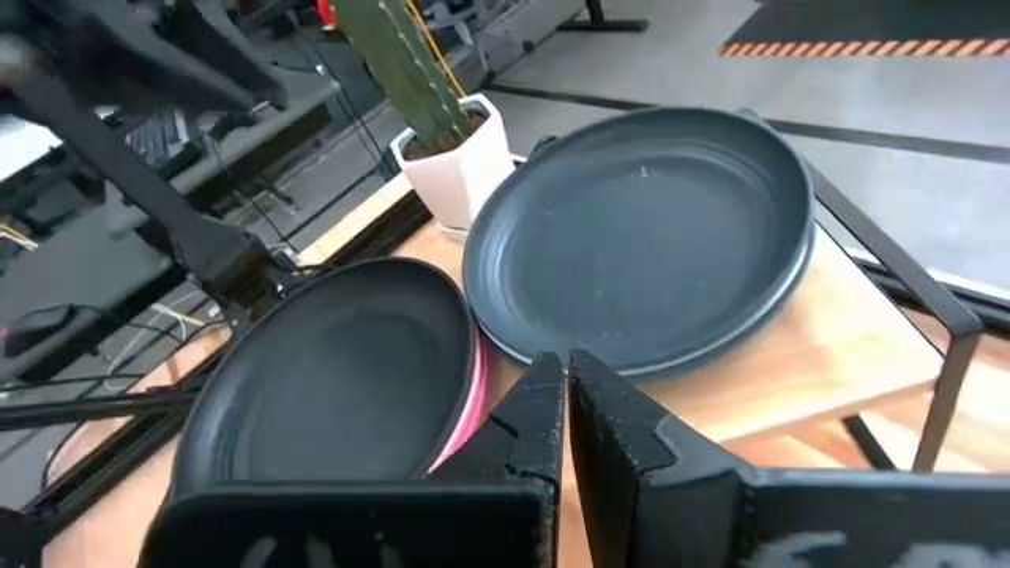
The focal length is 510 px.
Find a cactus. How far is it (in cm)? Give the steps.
Position in the image: (376, 24)
Endpoints: (377, 82), (431, 56)
Apparent size = sqrt((431 - 377)^2 + (82 - 56)^2) = 60 px
Real size ≈ 6.5 cm
Depth = focal length * real size / apparent size = 510 * 6.5 / 60 = 55.2 cm
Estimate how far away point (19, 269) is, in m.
1.145
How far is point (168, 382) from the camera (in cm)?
73.5
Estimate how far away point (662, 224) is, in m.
0.306
